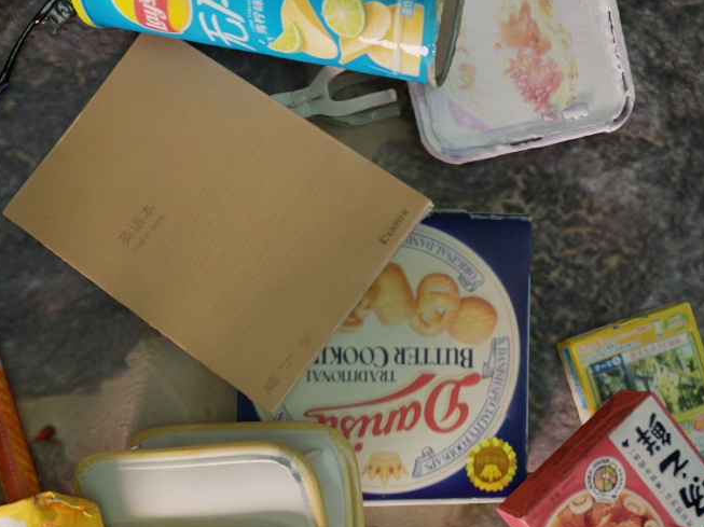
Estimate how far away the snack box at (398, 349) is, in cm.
61.3
